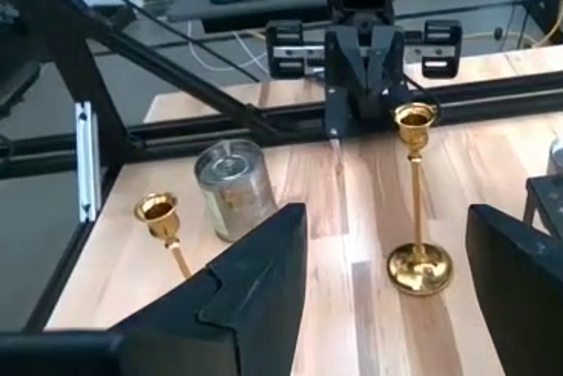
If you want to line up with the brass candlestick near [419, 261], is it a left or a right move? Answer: Right
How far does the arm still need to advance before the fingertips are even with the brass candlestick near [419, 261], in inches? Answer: 13.1 in
